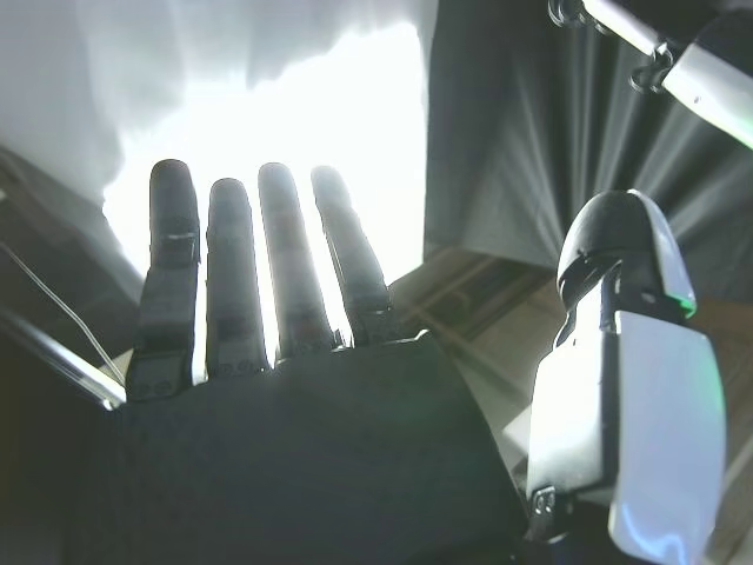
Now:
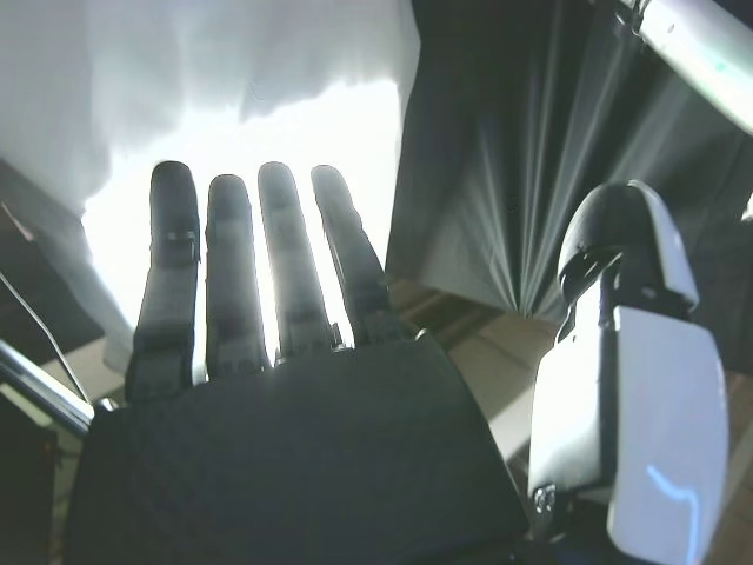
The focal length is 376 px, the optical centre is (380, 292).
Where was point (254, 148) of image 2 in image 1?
[267, 117]
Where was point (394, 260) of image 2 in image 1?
[433, 224]
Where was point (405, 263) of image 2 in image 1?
[445, 227]
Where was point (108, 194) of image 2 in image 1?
[124, 181]
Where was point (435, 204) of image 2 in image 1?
[473, 160]
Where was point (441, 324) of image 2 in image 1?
[491, 292]
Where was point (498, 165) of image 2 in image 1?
[540, 108]
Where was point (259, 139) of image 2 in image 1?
[271, 106]
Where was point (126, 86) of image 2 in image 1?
[124, 64]
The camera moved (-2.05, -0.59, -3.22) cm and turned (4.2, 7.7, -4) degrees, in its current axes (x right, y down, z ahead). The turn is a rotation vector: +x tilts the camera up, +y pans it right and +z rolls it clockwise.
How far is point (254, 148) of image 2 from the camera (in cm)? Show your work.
Match in image 1: (267, 117)
Lens distortion: small
Without the rotation = (267, 117) rotated by (-4.2, -7.7, 4) degrees = (226, 133)
Disparity in x = 226 - 254 = -28 px
Pixels from centre = 226 - 380 = -154 px
Depth = (focal length * move right - pixels from centre * move ahead) / disparity = (376 * (-2.05) - (-154) * (-3.22)) / (-28) = (-770.8 - 495.88) / (-28) = -1266.68 / (-28) = 45.2 cm
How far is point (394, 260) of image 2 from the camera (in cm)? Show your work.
Match in image 1: (433, 224)
Lens distortion: small
Without the rotation = (433, 224) rotated by (-4.2, -7.7, 4) degrees = (385, 255)
Disparity in x = 385 - 394 = -9 px, too small to triangulate
Depth ≈ 97.0 cm
